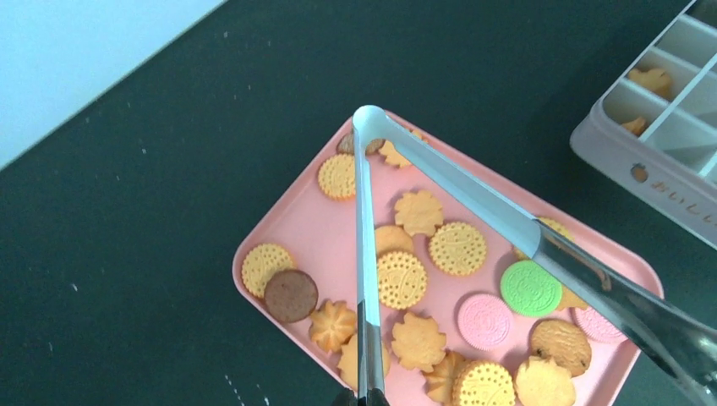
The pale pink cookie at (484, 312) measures 0.041 m across.
